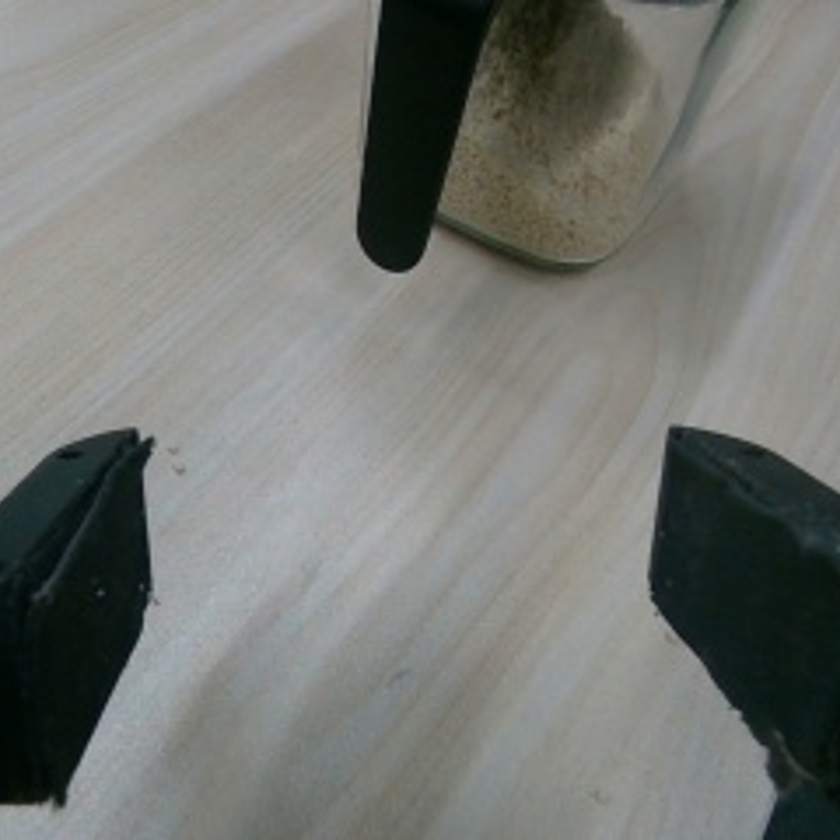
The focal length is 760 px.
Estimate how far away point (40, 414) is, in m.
0.155
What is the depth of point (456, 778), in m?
0.120
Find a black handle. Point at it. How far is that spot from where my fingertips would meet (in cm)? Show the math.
Where the fingertips would meet: at (407, 470), depth ≈ 11.4 cm
Black handle: at (428, 75), depth ≈ 12.4 cm
Forward = object depth - fingertip depth = 12.4 - 11.4 = 1.0 cm
Right of the fingertips ≈ 0.4 cm
Down from the fingertips ≈ -6.4 cm
Straight-line distance = √(forward² + right² + down²) = √(1.0² + 0.4² + (-6.4)²) = 6.5 cm
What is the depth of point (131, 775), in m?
0.119
